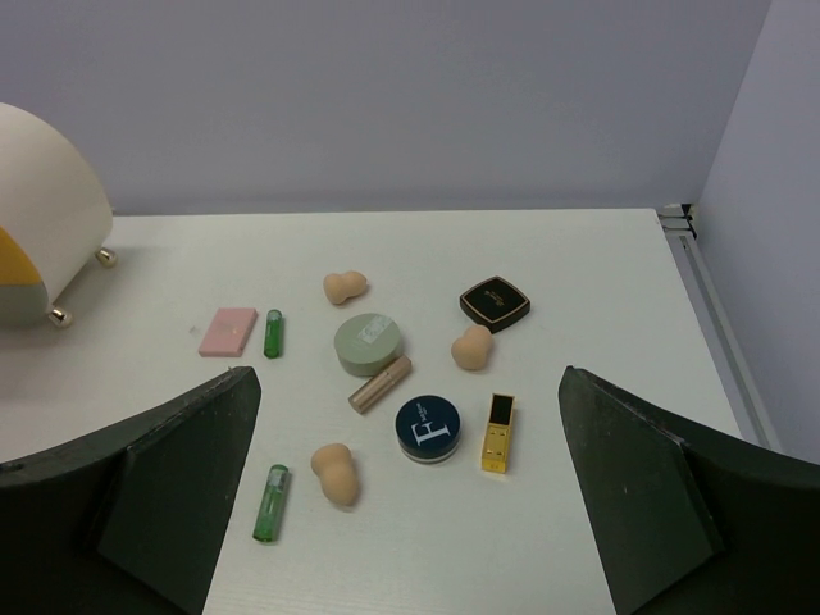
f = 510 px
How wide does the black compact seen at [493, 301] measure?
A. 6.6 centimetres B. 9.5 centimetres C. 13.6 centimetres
A.
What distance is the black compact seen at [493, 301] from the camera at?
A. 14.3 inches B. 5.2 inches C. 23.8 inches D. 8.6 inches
C.
